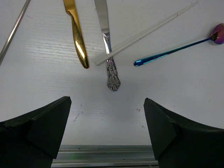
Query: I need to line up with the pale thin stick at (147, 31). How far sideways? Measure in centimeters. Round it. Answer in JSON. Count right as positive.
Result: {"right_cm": 7}
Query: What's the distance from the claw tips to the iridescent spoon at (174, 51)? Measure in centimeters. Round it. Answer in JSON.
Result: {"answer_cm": 20}
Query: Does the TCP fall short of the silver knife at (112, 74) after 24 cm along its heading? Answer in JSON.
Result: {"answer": false}
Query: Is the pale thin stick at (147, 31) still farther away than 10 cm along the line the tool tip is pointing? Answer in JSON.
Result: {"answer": true}
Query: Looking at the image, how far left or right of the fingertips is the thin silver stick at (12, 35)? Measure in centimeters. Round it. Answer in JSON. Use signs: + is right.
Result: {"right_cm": -17}
